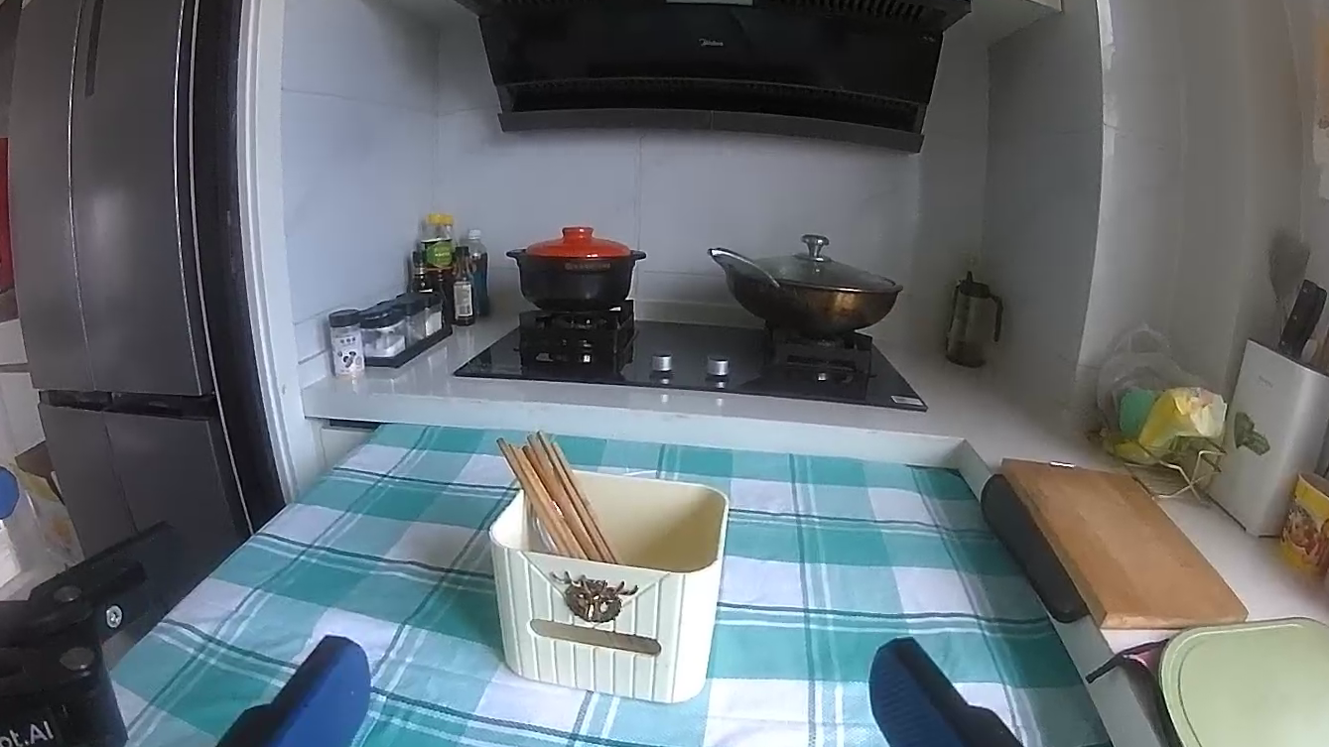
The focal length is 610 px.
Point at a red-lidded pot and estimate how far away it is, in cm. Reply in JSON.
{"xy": [575, 272], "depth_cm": 100.5}
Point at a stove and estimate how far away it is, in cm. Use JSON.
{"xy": [613, 348], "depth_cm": 104.7}
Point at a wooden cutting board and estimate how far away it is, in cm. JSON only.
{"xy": [1131, 562], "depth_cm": 43.1}
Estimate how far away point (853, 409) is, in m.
0.85
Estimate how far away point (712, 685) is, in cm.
45.1
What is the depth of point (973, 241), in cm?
113.5
